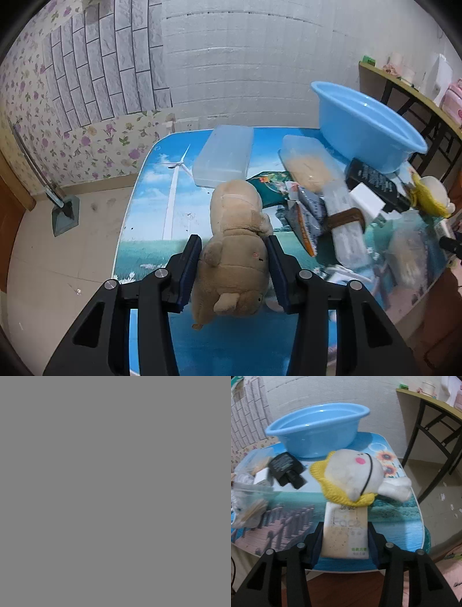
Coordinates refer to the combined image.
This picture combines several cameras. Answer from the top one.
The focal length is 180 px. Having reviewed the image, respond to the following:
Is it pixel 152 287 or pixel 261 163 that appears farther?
pixel 261 163

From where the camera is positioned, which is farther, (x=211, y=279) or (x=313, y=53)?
(x=313, y=53)

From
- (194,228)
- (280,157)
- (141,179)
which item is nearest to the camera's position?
(194,228)

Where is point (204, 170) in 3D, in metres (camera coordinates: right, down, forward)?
(-0.031, -0.026, 0.193)

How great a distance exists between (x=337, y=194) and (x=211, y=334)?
15.9 centimetres

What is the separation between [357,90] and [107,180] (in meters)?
1.516

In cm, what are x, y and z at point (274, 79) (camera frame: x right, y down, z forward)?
(17.9, -47.7, 61.9)

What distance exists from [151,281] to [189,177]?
16.8cm

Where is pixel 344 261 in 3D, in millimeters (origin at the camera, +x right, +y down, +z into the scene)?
(87, 53, 109)

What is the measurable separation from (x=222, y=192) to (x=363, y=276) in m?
0.164

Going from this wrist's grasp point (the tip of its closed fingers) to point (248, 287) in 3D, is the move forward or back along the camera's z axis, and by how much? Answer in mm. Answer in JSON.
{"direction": "back", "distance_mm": 48}

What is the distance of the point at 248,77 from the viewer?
60.5 cm

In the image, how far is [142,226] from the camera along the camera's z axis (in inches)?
6.83

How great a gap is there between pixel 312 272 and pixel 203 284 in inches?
2.21

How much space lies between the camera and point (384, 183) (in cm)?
18.5

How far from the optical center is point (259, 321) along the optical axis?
11.3cm

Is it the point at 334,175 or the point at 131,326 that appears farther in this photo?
the point at 334,175

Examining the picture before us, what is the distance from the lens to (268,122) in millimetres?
782

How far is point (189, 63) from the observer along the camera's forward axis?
0.530 metres

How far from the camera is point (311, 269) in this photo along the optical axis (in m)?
0.140

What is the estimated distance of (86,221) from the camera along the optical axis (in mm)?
786

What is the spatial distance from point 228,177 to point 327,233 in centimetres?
12.0

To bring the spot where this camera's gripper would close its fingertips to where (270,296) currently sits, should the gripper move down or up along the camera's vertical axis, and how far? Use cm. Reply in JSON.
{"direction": "down", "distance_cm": 5.0}

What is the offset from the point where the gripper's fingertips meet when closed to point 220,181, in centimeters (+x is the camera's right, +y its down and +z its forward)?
(-1.3, -4.8, 7.0)

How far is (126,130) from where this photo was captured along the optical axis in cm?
69.7

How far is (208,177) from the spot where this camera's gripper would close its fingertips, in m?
0.089

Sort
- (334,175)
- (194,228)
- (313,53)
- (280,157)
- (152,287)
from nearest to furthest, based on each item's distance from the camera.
(152,287) → (194,228) → (334,175) → (280,157) → (313,53)
